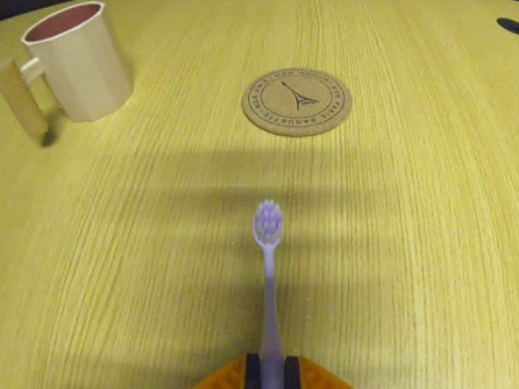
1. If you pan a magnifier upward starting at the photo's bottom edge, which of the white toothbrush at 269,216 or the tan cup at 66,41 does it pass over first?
The white toothbrush.
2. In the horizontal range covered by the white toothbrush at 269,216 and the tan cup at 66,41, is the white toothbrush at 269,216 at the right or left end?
Right.
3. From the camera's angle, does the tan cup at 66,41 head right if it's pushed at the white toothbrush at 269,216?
Yes.
